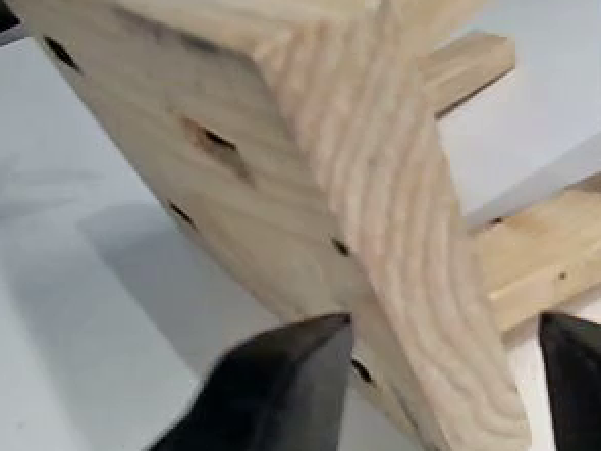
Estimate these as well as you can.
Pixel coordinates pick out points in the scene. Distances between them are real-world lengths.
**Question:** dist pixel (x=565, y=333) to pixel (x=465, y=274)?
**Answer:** 0.057 meters

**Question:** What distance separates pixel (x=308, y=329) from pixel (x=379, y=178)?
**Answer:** 0.041 meters

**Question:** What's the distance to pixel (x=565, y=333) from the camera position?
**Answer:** 0.080 meters

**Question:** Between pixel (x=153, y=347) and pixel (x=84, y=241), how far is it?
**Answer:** 0.119 meters

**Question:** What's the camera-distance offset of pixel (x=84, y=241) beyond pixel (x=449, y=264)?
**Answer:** 0.234 meters

